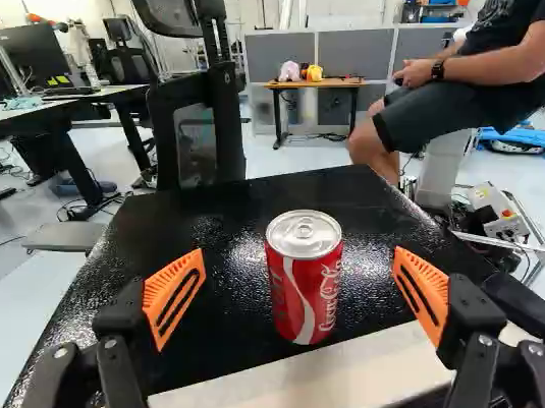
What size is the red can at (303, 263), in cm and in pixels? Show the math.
Physical size ≈ 11.1 cm
Endpoints: (303, 210), (303, 344)
Size in the image = 344 - 210 = 134 px
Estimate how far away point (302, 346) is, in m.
0.21
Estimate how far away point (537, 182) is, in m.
2.08
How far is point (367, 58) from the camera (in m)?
2.71
